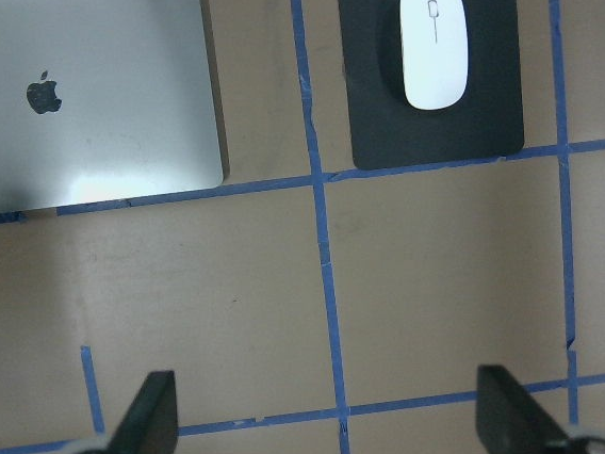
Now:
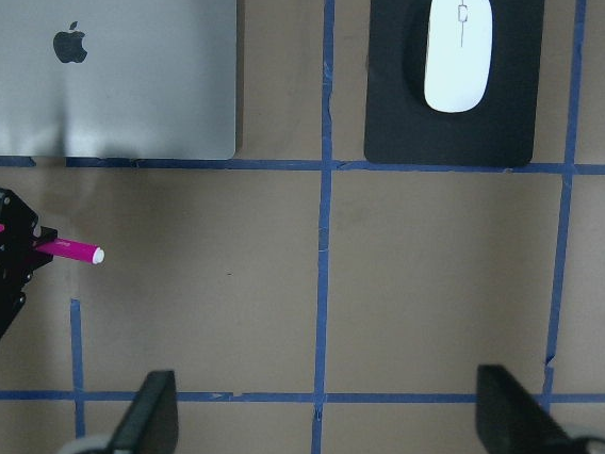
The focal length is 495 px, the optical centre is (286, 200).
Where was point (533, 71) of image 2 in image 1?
[513, 56]
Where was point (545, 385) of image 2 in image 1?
[570, 369]
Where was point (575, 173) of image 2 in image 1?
[570, 152]
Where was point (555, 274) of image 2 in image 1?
[564, 257]
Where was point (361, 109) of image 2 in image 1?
[344, 118]
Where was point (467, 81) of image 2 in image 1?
[447, 75]
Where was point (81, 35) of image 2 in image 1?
[53, 84]
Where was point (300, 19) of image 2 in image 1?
[271, 37]
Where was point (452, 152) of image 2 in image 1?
[442, 149]
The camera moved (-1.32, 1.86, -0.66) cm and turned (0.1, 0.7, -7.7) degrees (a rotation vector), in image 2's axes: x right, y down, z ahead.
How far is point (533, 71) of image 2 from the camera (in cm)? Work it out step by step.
In image 1: (513, 56)
Lens distortion: small
Corrected for the turn = (513, 56) rotated by (-0.1, -0.7, 7.7) degrees = (523, 89)
Disparity in y = 89 - 71 = 18 px
Pixels from centre = 89 - 200 = -111 px
Depth = (focal length · move down - pixels from centre · move ahead) / disparity = (495 · 1.86 - (-111) · (-0.66)) / 18 = (920.7 - 73.26) / 18 = 847.44 / 18 = 47.1 cm
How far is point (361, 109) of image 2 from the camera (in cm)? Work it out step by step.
In image 1: (344, 118)
Lens distortion: small
Corrected for the turn = (344, 118) rotated by (-0.1, -0.7, 7.7) degrees = (348, 127)
Disparity in y = 127 - 109 = 18 px
Pixels from centre = 127 - 200 = -73 px
Depth = (focal length · move down - pixels from centre · move ahead) / disparity = (495 · 1.86 - (-73) · (-0.66)) / 18 = (920.7 - 48.18) / 18 = 872.52 / 18 = 48.5 cm
